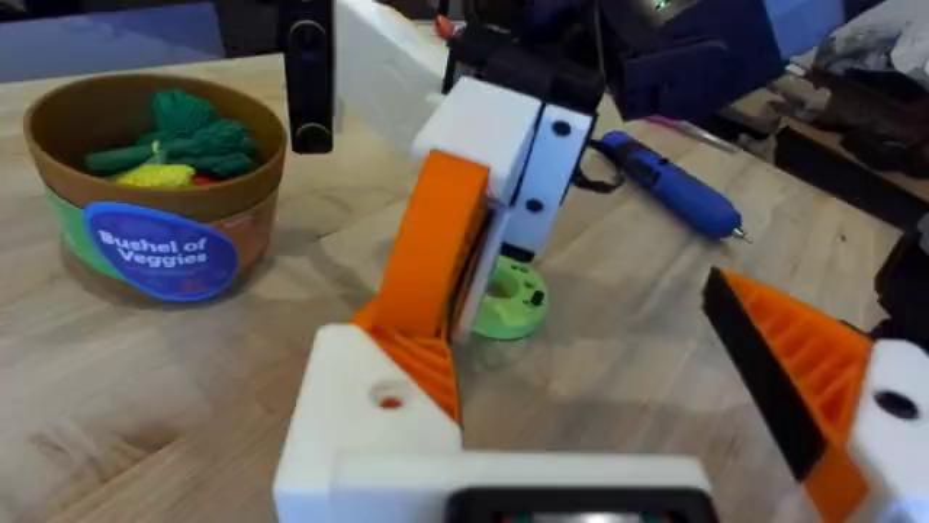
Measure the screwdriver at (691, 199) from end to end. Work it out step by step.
True size ≈ 22.0 cm
Edge pixels: (600, 139), (750, 239)
Size in pixels = sqrt((750 - 600)^2 + (239 - 139)^2) = 180 px
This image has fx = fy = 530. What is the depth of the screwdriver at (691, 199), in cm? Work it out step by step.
Distance from the camera = focal length * true size / size in pixels = 530 * 22.0 / 180 = 64.8 cm
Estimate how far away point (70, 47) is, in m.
1.25
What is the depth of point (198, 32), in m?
1.51
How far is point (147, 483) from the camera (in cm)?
25.5
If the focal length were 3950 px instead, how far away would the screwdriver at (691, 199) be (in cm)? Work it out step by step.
Distance from the camera = focal length * true size / size in pixels = 3950 * 22.0 / 180 = 482.8 cm
